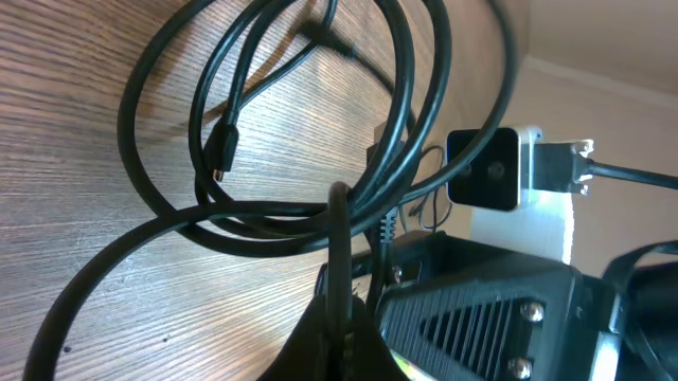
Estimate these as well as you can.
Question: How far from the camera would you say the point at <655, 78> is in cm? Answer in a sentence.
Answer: It's about 68.5 centimetres away.

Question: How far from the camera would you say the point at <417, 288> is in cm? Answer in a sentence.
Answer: It's about 11.2 centimetres away.

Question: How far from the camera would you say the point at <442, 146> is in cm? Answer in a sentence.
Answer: It's about 59.7 centimetres away.

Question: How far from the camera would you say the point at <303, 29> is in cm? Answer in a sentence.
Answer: It's about 21.2 centimetres away.

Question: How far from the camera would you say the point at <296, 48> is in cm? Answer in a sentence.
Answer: It's about 21.4 centimetres away.

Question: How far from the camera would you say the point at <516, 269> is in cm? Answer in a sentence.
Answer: It's about 12.9 centimetres away.

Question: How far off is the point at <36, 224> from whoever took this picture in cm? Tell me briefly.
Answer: About 14.1 centimetres from the camera.

